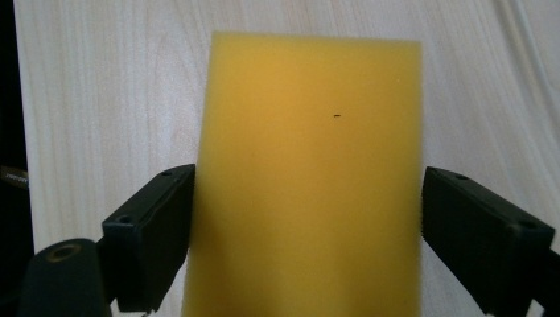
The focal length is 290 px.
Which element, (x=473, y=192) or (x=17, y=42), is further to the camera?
(x=17, y=42)

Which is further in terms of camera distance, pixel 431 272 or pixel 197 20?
pixel 197 20

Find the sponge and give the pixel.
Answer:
(311,151)

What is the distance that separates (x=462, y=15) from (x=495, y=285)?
0.120 metres

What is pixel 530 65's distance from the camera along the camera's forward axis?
0.126 metres

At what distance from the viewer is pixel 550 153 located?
120 mm

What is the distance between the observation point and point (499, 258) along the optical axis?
63mm

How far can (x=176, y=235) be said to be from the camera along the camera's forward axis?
78 mm

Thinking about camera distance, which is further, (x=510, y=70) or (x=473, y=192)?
(x=510, y=70)

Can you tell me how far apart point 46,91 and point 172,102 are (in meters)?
0.060

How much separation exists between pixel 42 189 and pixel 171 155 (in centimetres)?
5.9

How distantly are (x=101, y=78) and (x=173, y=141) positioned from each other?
0.047m

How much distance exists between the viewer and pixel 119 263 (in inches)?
2.47

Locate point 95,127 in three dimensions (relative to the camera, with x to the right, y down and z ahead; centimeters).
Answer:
(-8.3, -1.4, 13.0)

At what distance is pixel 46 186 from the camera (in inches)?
4.98

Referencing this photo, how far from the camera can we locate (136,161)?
0.127 metres

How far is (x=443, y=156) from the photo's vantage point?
0.121 m

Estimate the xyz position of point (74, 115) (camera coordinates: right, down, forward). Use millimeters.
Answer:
(-94, -20, 131)
